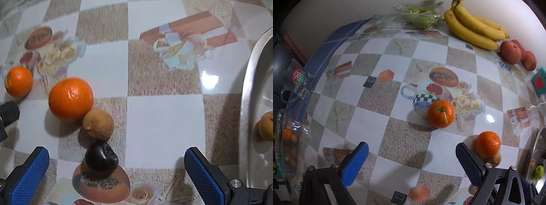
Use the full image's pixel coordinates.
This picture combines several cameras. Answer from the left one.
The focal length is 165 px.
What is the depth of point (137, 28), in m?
0.16
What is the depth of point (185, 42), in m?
0.14
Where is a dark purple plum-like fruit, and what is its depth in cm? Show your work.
Pixel: (102, 156)
Opposite edges: (89, 146), (113, 170)
Size in pixels = √((113 − 89)² + (170 − 146)²) = 34 px
True size ≈ 2.6 cm
Depth = focal length × true size / size in pixels = 165 × 2.6 / 34 = 12.6 cm
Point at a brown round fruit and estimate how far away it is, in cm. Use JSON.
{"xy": [98, 124], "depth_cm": 12.2}
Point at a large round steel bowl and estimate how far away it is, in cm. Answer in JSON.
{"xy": [250, 92], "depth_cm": 8.7}
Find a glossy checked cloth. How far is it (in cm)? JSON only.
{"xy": [159, 105], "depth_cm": 13.5}
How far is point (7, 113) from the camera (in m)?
0.12
